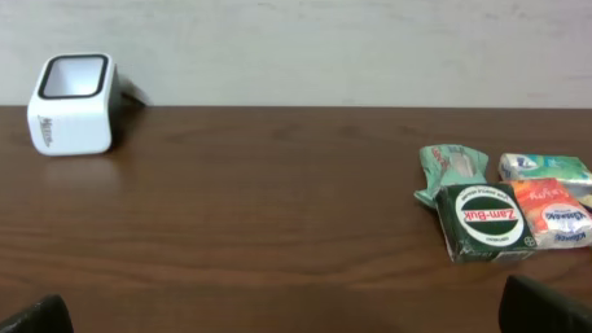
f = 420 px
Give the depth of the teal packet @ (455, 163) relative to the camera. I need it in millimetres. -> About 417 mm from the camera.
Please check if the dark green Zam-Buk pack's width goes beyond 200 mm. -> no
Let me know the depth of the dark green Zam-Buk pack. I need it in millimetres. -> The depth is 335 mm.
